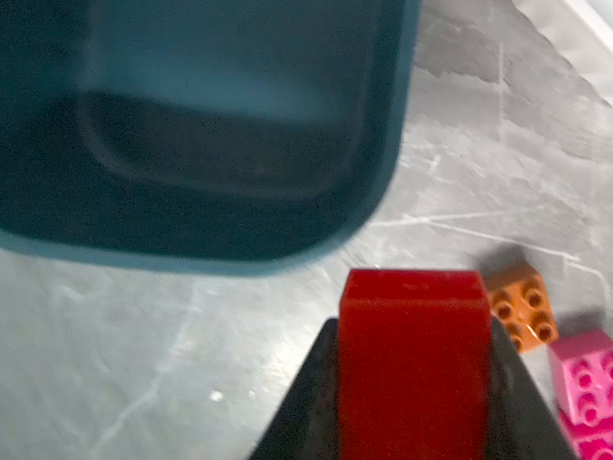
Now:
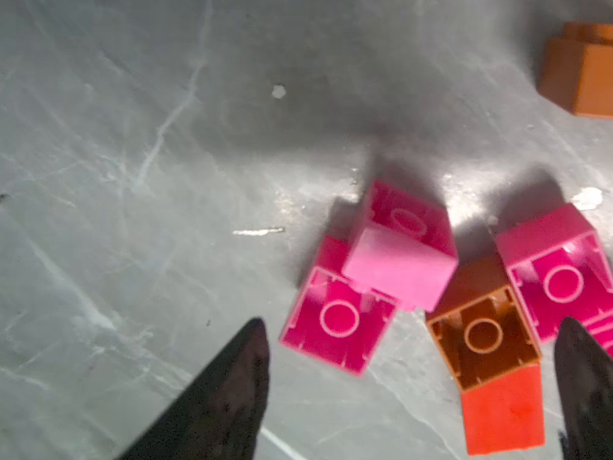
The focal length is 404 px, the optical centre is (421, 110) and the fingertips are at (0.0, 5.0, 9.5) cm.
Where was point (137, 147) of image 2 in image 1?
[100, 426]
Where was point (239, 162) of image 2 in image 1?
[173, 445]
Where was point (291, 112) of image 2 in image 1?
[221, 412]
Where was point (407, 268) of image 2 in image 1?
out of view
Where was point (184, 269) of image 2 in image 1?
out of view
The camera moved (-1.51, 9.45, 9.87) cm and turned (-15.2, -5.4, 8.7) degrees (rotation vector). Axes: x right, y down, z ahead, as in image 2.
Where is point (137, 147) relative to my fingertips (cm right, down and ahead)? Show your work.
In image 1: (100, 426)
Lens distortion: small, but non-square pixels can throw off triangulation
Depth ≈ 14.4 cm
Right of the camera = (x - centre x) · depth / focal length = (137 - 421) · 14.4 / 404 = -10.1 cm
Down from the camera = (y - centre y) · depth / focal length = (147 - 110) · 14.4 / 404 = 1.3 cm
From the fingertips = (right, down, depth) - fingertips = (-10.1, 1.3, 14.4) - (0.0, 5.0, 9.5) = (-10.1, -3.7, 4.9) cm
Between the fingers? no
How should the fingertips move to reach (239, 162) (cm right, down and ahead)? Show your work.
In image 1: (173, 445)
Lens distortion: small, but non-square pixels can throw off triangulation
Depth ≈ 14.7 cm
Right of the camera = (x - centre x) · depth / focal length = (239 - 421) · 14.7 / 404 = -6.6 cm
Down from the camera = (y - centre y) · depth / focal length = (162 - 110) · 14.7 / 404 = 1.9 cm
From the fingertips = (right, down, depth) - fingertips = (-6.6, 1.9, 14.7) - (0.0, 5.0, 9.5) = (-6.6, -3.1, 5.2) cm
Between the fingers? no
